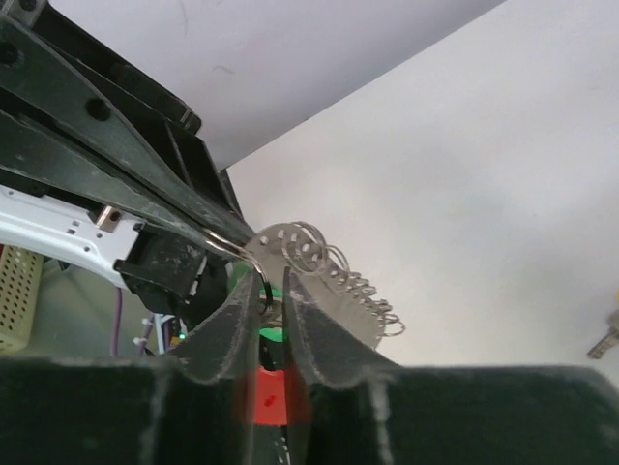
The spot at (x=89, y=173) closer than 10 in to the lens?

Yes

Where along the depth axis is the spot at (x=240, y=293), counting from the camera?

About 11.7 cm

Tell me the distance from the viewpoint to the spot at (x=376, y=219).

About 51.8 cm

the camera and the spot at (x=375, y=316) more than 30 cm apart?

No

